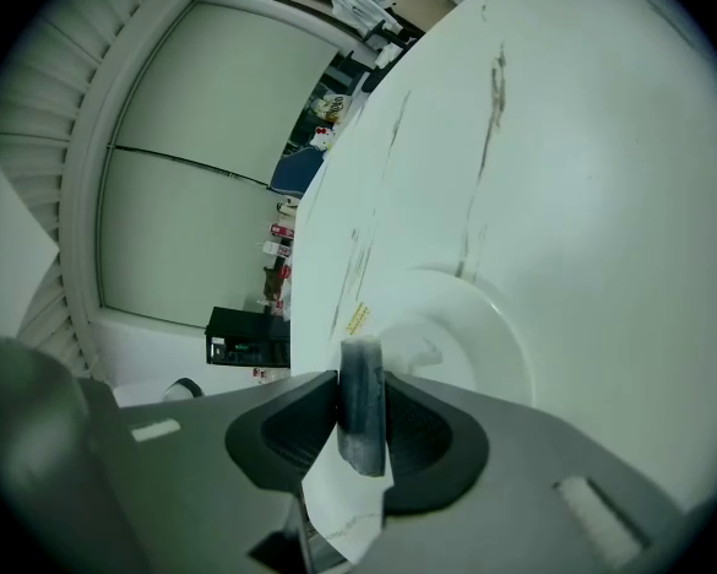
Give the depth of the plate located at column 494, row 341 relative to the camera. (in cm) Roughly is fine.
About 9 cm

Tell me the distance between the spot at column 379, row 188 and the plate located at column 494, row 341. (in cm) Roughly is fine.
About 18 cm

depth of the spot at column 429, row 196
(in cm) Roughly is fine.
About 14 cm

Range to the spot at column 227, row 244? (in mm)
About 1766 mm

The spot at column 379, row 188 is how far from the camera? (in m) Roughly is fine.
About 0.19 m

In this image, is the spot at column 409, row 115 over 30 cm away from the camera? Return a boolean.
False

